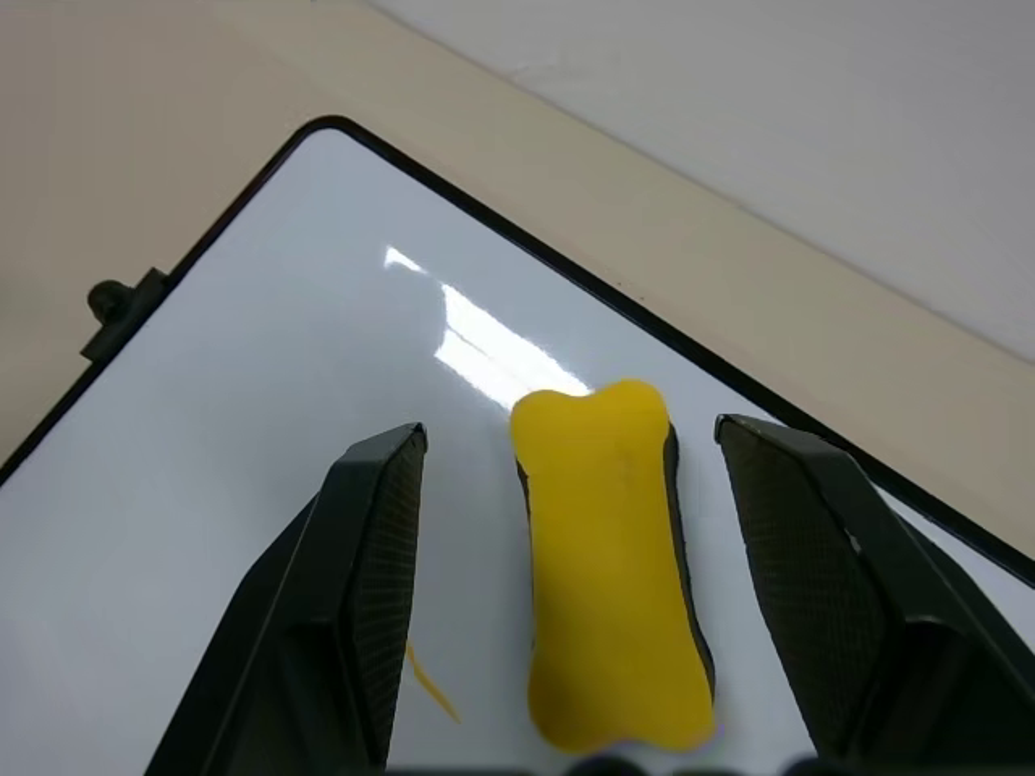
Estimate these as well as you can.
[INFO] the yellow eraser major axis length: 7 cm
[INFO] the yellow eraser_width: 3 cm
